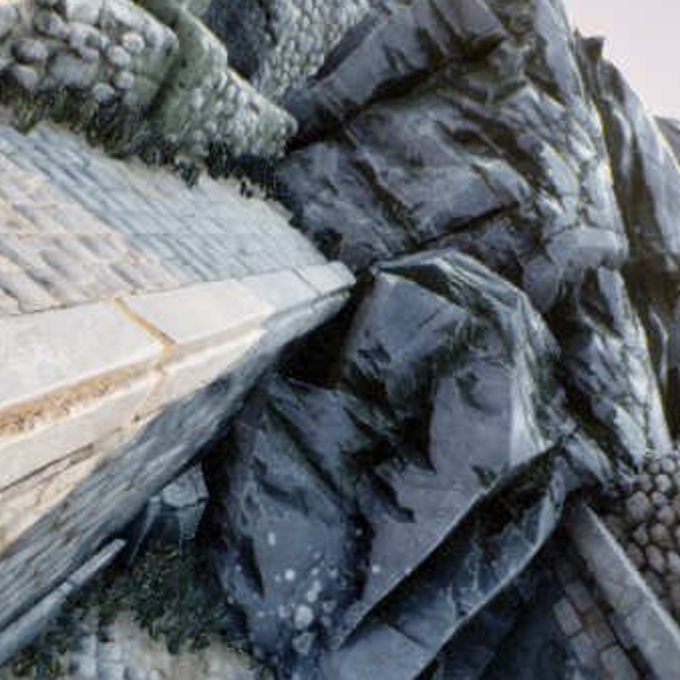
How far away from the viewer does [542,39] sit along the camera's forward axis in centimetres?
994

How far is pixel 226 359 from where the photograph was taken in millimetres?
4374

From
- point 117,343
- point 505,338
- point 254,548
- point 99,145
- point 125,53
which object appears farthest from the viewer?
point 505,338

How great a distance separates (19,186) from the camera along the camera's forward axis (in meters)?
4.06

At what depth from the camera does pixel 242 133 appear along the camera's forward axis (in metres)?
9.16

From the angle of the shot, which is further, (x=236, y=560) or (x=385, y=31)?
(x=385, y=31)

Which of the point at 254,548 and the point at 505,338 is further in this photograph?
the point at 505,338

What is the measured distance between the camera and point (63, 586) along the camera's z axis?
5.48 meters

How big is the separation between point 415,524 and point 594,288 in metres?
4.19

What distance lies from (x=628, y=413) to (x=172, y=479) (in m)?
5.66

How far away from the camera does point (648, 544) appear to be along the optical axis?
6.92 meters

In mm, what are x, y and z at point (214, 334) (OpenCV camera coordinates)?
(-752, 1, 3967)

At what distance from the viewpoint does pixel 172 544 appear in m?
7.06

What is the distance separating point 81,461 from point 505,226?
20.9 ft

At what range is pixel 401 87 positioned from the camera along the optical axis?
1074 centimetres

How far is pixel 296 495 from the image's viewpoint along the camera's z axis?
6923mm

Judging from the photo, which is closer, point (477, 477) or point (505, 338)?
point (477, 477)

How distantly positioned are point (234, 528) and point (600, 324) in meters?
5.46

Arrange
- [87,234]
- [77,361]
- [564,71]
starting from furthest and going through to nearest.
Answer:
[564,71] > [87,234] > [77,361]

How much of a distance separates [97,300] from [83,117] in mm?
2963

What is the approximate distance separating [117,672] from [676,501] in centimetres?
615

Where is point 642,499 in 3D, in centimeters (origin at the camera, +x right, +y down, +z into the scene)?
(359, 191, 732)

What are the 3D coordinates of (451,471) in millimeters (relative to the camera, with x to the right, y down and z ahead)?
(1242, 1485, 6952)
